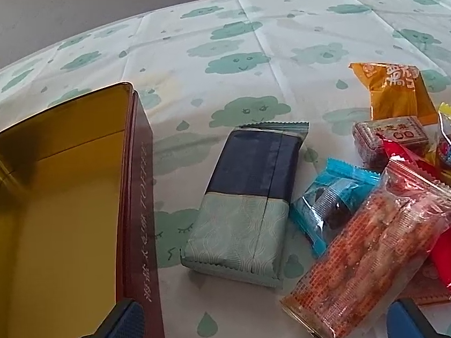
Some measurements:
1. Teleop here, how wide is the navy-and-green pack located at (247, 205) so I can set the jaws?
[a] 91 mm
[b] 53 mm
b
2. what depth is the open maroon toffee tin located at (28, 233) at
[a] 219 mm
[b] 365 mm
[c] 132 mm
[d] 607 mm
a
